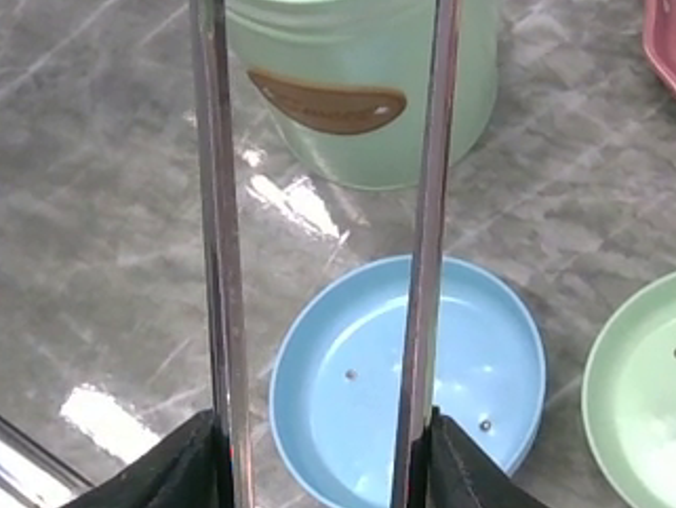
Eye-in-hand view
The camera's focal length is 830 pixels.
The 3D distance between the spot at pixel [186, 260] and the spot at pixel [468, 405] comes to 0.147 m.
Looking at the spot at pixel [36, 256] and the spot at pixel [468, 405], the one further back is the spot at pixel [36, 256].
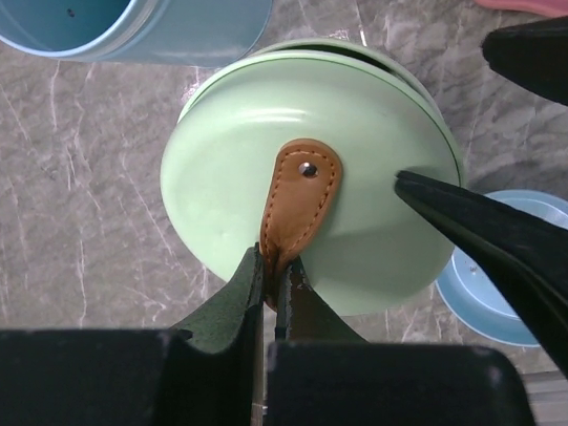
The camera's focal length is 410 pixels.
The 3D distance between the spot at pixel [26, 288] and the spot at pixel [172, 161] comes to 0.397 m.
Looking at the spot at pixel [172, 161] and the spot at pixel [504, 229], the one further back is the spot at pixel [172, 161].
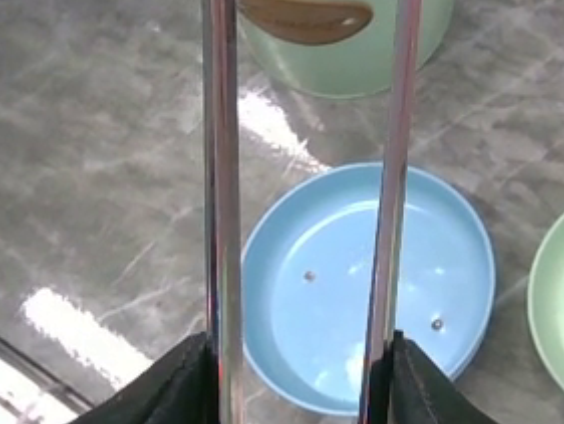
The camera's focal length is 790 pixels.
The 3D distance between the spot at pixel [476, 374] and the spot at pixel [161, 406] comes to 0.263 m.
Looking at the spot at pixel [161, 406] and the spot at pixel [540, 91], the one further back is the spot at pixel [540, 91].
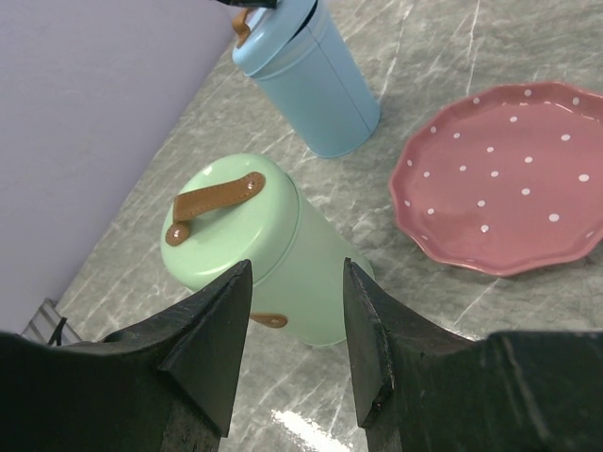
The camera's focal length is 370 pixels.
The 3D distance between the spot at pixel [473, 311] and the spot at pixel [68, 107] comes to 0.718 m.
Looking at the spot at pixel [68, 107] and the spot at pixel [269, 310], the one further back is the spot at pixel [68, 107].
